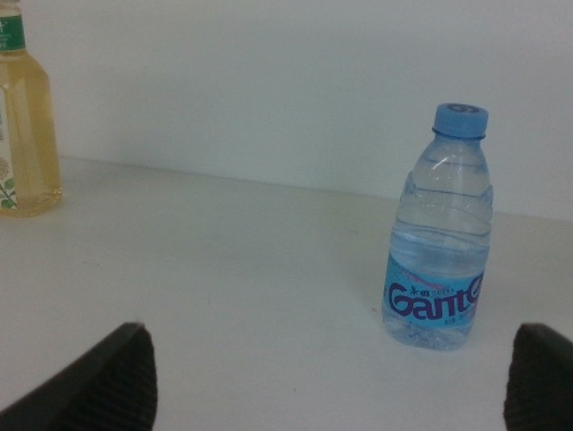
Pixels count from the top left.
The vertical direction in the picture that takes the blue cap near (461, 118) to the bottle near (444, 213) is down.
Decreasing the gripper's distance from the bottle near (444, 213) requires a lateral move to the right.
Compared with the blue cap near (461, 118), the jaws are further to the left in the image.
